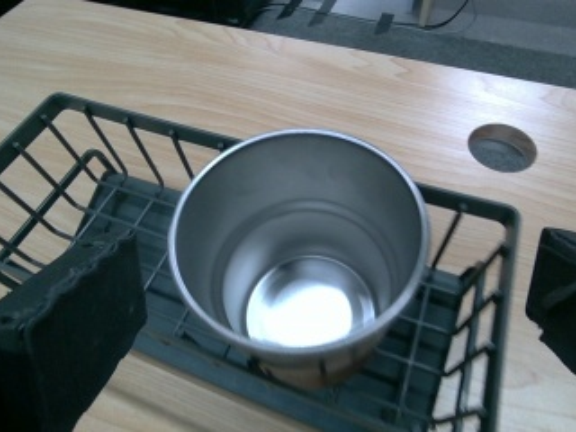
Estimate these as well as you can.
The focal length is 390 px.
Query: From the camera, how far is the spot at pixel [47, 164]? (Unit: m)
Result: 0.326
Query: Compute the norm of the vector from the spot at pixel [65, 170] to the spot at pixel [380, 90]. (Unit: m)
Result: 0.270
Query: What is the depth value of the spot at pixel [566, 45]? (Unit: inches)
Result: 51.6
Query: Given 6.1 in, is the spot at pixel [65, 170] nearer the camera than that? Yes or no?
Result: no
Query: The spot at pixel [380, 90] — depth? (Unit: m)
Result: 0.338
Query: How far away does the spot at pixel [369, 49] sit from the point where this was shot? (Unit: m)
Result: 1.402
